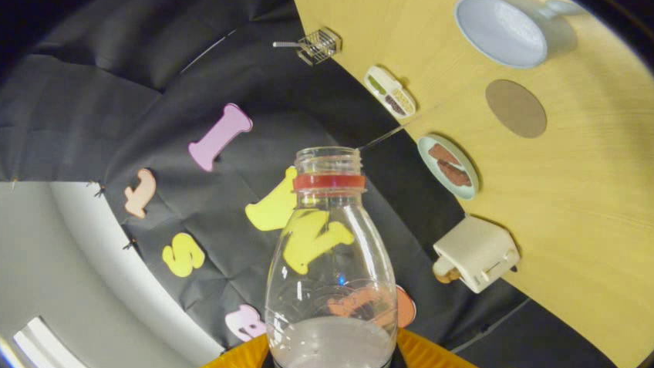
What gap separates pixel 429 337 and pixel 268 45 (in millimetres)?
1491

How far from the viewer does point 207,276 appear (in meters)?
1.01

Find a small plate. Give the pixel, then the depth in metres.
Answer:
(448, 165), 0.545 metres

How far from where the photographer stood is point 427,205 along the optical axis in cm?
75.9

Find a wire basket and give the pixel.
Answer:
[318, 45]

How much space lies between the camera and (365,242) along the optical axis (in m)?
0.09

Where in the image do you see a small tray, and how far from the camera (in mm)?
[390,91], 507 mm

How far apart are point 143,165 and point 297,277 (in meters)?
1.29

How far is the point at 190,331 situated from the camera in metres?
1.13

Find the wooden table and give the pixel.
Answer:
(601, 250)

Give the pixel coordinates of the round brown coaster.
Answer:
(515, 108)

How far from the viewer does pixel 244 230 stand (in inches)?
36.76

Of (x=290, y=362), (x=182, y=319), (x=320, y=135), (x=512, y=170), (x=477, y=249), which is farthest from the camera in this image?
(x=182, y=319)

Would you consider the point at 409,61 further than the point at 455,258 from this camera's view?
No

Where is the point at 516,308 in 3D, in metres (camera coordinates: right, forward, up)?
(0.791, 0.696, -0.535)

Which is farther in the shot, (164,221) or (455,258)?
(164,221)

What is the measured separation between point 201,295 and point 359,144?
109.0 centimetres

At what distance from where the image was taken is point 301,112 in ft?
2.73

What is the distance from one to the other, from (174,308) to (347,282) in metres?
1.60

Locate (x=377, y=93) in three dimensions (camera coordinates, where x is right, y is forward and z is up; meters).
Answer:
(0.123, 0.593, 0.265)

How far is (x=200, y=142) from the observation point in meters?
0.93

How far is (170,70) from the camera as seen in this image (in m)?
0.84

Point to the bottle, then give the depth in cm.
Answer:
(331, 304), 8.1 cm
